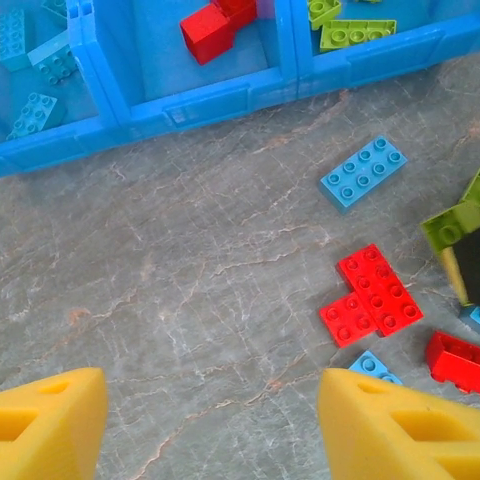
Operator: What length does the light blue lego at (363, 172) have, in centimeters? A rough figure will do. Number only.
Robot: 7
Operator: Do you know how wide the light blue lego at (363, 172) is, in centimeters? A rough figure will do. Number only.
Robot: 3
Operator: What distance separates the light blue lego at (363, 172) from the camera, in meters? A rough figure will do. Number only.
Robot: 0.32
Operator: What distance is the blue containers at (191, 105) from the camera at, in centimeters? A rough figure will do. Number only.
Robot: 33
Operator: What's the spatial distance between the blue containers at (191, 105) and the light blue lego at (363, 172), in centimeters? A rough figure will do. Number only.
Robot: 15
